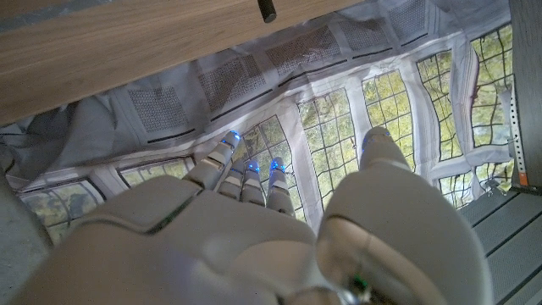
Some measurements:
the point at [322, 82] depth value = 536 millimeters
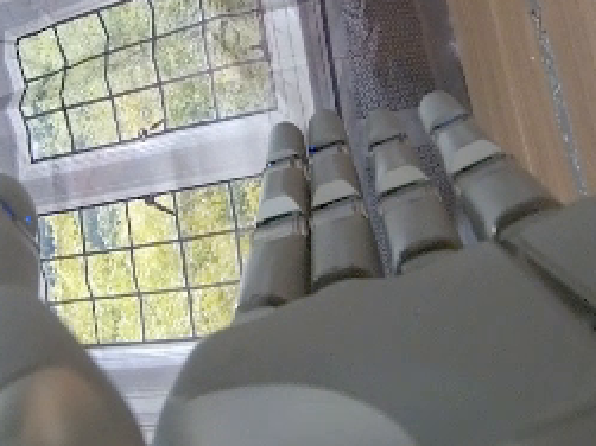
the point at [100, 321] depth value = 667 millimeters
